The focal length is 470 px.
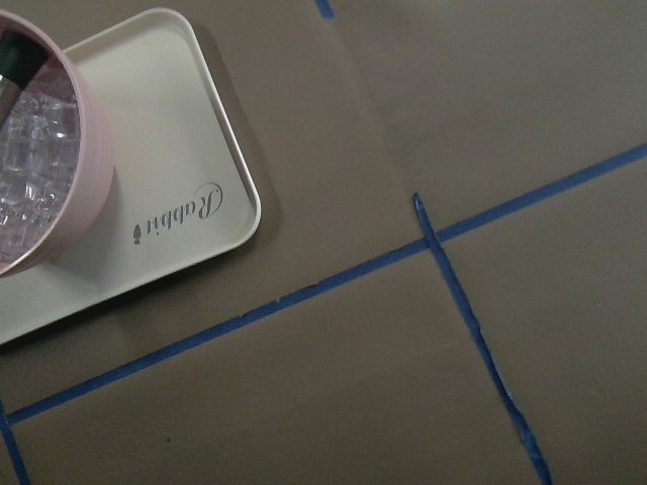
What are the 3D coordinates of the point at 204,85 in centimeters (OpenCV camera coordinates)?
(-10.0, -13.5, 39.6)

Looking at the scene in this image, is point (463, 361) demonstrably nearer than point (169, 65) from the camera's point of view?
Yes

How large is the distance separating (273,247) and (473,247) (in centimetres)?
15.9

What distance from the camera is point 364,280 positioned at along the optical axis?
375 mm

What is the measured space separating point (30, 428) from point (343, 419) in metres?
0.271

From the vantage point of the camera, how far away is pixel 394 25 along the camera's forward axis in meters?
0.384

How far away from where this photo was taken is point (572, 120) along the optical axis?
0.362m

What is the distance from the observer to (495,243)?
36.4 cm

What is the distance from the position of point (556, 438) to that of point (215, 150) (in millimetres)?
349

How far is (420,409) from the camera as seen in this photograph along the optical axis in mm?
364

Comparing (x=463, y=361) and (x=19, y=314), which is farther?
(x=19, y=314)

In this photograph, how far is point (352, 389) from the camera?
1.218ft

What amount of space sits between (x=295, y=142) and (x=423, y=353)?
19.8 centimetres

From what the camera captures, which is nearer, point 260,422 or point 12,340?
point 260,422

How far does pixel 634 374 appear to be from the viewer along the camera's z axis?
0.346 m

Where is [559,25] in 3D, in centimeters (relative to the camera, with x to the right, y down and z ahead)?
(18.5, -17.2, 36.8)

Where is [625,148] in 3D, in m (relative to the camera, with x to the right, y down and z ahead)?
(0.229, -0.074, 0.356)

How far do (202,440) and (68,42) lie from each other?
0.366 meters

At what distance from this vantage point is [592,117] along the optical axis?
360 millimetres

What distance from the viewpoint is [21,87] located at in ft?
1.090

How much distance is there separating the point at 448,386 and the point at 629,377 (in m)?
0.131
